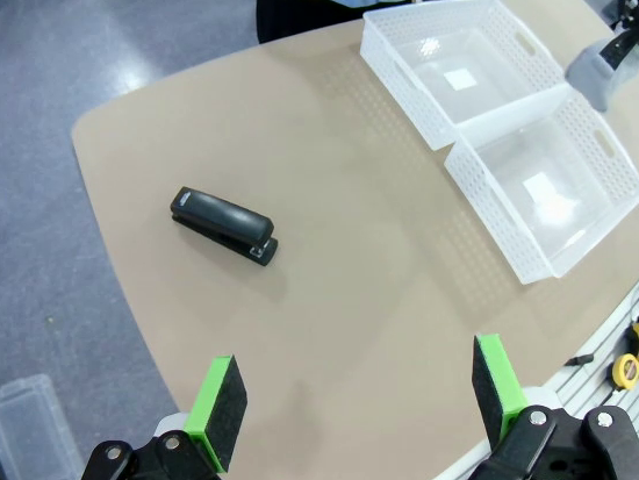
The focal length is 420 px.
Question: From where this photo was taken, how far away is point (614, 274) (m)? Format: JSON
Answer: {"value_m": 0.53}

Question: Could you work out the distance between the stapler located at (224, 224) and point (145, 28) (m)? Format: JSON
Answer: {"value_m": 1.80}

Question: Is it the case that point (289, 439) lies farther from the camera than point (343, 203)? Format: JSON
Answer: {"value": false}

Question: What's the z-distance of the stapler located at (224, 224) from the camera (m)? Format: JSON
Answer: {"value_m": 0.41}

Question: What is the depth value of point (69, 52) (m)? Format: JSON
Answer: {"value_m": 1.61}

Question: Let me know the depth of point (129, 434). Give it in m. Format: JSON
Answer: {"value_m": 1.15}

